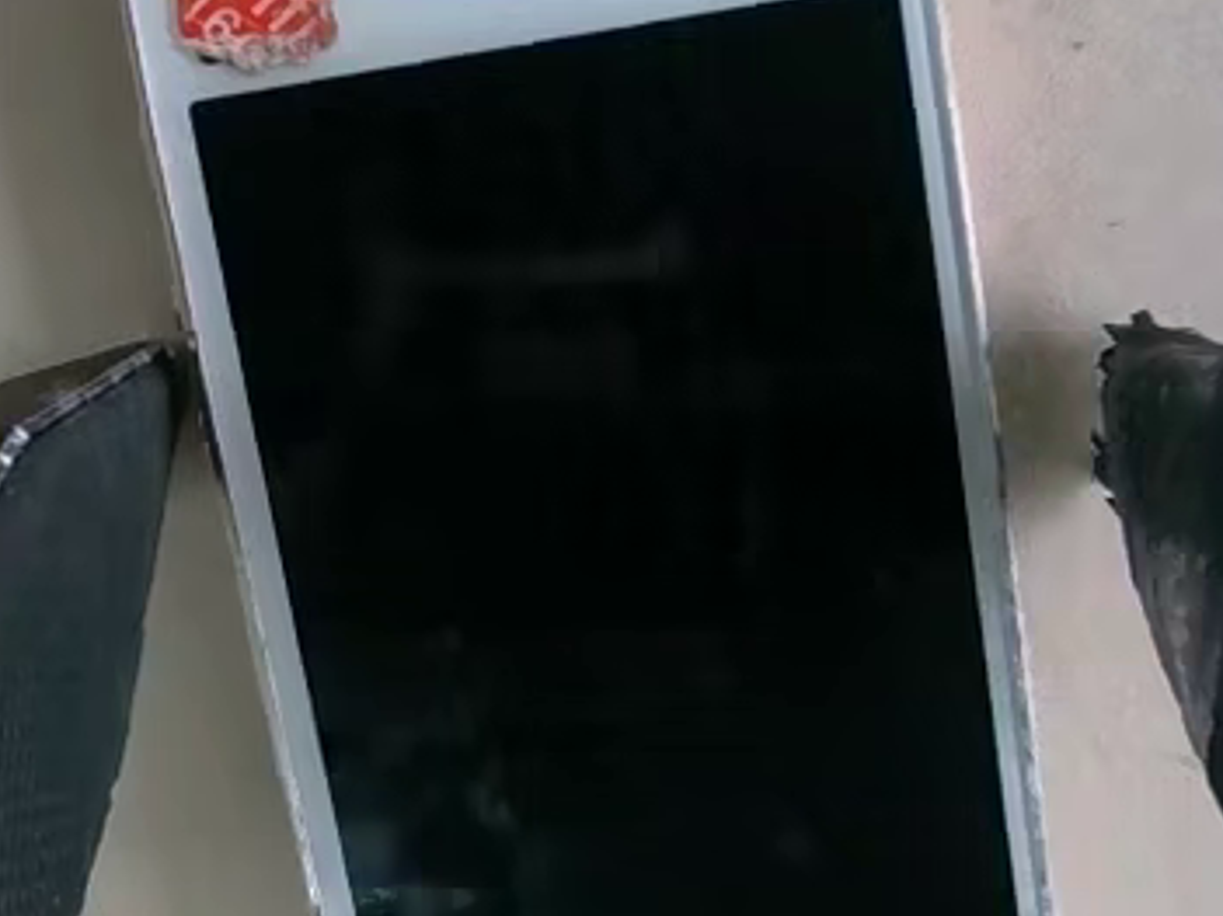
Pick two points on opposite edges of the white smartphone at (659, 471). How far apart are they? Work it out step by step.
Actual size ≈ 5.6 cm
Edge pixels: (236, 530), (995, 425)
Size in the image = √((995 − 236)² + (530 − 425)²) = 766 px
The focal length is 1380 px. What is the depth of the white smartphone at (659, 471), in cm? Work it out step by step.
Distance = focal length × actual size ÷ size in the image = 1380 × 5.6 ÷ 766 = 10.1 cm
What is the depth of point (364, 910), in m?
0.10
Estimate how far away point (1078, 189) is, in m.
0.10
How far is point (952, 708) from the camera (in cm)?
10.2
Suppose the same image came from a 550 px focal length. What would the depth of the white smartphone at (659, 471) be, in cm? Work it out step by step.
Distance = focal length × actual size ÷ size in the image = 550 × 5.6 ÷ 766 = 4.0 cm
